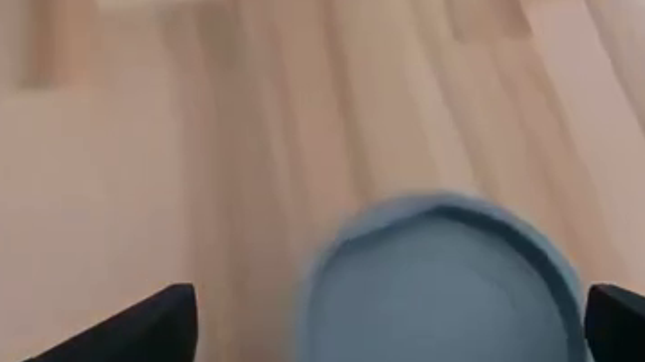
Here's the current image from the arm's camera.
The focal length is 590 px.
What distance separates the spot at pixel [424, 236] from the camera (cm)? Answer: 12.6
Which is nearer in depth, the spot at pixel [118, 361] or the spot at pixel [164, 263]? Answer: spot at pixel [118, 361]
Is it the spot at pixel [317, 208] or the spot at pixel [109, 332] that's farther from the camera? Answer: spot at pixel [317, 208]
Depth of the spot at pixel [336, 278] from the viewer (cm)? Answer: 12.3
